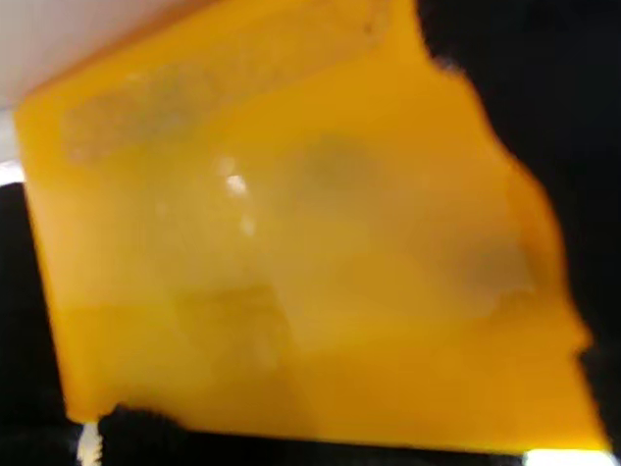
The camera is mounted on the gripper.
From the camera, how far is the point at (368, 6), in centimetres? approximately 7.4 centimetres
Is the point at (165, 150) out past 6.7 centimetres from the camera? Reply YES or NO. YES
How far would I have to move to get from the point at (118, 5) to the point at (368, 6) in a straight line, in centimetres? approximately 3.8 centimetres
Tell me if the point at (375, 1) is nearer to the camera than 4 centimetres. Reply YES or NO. NO
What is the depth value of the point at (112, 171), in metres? approximately 0.089 metres
